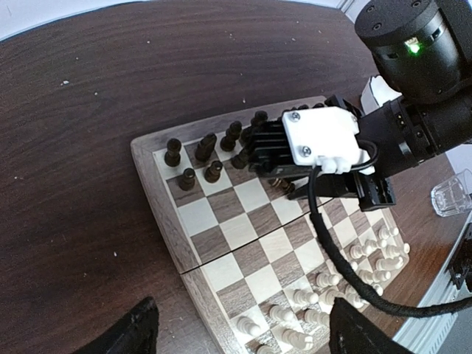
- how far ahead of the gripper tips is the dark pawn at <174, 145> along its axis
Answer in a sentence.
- The remaining forward travel before the fingers are even with the dark pawn at <174, 145> is 0.148 metres.
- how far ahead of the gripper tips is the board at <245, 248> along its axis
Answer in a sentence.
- The remaining forward travel before the fingers are even with the board at <245, 248> is 0.125 metres.
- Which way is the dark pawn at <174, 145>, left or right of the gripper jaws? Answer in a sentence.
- Relative to my fingers, the dark pawn at <174, 145> is on my left.
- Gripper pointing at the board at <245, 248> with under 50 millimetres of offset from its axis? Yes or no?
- no
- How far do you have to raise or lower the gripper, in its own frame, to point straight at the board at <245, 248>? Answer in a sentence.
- The up/down move of the end effector in its own frame that lines it up with the board at <245, 248> is 0.067 metres down.
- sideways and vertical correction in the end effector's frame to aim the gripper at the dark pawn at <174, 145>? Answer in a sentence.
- To center the dark pawn at <174, 145> on the tool axis, the gripper moves 0.064 metres left and 0.029 metres up.
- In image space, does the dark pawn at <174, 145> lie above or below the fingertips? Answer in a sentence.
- The dark pawn at <174, 145> appears above the fingertips in the image.
